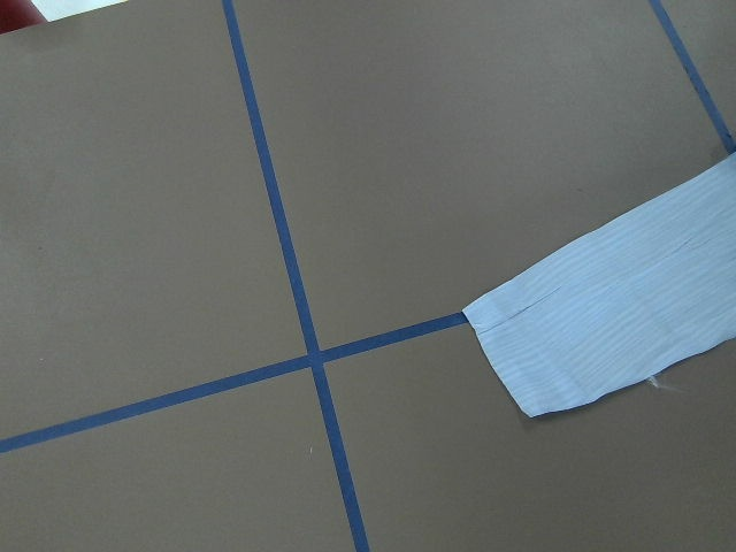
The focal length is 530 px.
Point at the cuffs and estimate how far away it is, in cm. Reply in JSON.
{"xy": [598, 328], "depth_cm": 43.2}
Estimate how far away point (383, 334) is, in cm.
44.0
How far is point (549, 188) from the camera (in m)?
0.468
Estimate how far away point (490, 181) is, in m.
0.472
